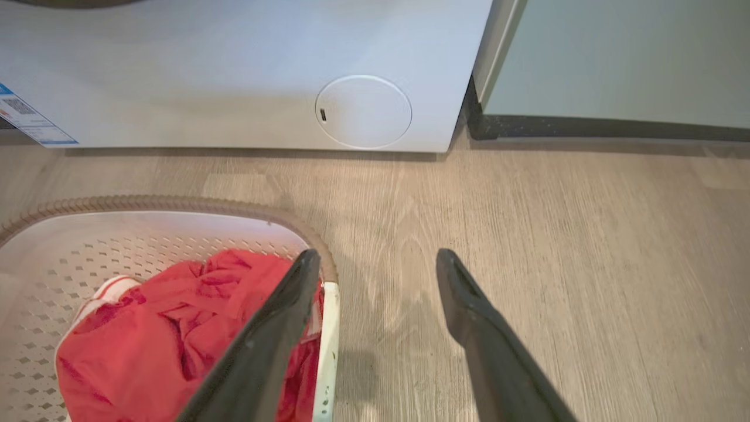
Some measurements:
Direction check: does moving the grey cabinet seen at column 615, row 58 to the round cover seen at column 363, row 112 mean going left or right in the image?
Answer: left
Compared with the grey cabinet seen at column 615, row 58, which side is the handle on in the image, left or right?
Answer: left
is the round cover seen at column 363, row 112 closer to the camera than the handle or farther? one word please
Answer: farther
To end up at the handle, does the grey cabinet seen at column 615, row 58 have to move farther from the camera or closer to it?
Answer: closer
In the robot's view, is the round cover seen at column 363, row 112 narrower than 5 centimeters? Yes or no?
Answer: no
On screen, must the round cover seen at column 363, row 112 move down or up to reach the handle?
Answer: down
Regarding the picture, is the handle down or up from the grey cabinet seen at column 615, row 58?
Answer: down
